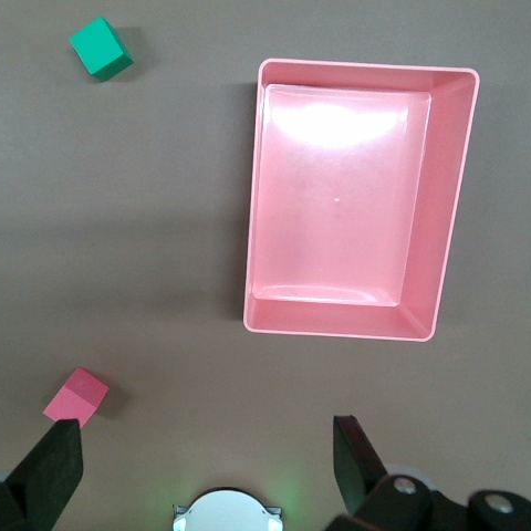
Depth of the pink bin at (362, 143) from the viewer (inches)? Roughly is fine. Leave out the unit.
23
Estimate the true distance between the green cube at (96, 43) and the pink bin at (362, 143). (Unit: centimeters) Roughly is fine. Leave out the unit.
36
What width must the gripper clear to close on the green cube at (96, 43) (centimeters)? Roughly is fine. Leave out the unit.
5
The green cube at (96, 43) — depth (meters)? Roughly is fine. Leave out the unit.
0.51
